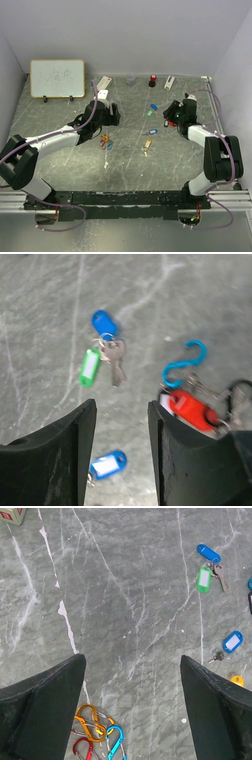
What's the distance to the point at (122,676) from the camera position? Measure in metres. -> 0.281
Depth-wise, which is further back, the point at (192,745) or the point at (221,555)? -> point at (221,555)
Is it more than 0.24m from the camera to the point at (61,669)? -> Nope
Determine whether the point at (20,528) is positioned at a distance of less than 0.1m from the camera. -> Nope
